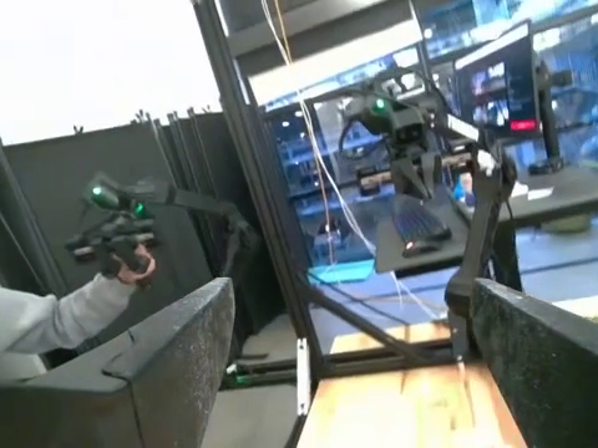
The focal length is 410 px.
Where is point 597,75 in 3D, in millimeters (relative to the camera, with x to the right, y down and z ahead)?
(2362, -1179, 3030)

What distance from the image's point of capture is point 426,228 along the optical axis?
146.4 cm

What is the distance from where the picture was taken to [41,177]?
7.067 ft

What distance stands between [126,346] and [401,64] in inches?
147.37

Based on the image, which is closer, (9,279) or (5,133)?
(5,133)

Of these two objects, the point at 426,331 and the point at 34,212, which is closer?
the point at 426,331

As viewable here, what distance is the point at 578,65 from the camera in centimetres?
305.2

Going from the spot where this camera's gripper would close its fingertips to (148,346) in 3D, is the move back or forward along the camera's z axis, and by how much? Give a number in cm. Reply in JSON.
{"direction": "back", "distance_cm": 3.9}

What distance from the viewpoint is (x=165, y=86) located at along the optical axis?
2980 mm

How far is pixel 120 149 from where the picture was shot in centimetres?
244.5

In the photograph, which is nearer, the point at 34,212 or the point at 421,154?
the point at 421,154

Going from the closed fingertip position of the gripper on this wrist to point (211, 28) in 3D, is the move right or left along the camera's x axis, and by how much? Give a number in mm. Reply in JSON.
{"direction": "left", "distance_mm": 179}

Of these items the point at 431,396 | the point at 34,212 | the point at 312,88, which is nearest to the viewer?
the point at 431,396

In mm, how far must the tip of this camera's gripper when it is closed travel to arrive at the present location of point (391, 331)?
955

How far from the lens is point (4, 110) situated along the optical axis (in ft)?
8.502

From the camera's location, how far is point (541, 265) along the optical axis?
2.818 m

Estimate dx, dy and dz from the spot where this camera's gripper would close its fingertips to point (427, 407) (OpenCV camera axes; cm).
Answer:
(21.7, 31.3, 60.4)

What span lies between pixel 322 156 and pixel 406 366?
3.112 m

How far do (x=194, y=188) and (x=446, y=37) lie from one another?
238.4 cm

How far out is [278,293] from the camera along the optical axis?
3465mm

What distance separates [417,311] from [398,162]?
2396 millimetres

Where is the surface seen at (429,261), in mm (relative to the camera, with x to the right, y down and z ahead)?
(407, 118, 1235)

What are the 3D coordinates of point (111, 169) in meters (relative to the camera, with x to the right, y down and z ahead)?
(-1.090, -0.317, 2.405)

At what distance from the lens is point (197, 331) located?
0.081m

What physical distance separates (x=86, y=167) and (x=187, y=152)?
65.9cm

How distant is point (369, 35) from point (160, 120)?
189.2 centimetres

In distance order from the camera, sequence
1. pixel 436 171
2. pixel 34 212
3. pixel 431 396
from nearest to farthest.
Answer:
pixel 436 171
pixel 431 396
pixel 34 212
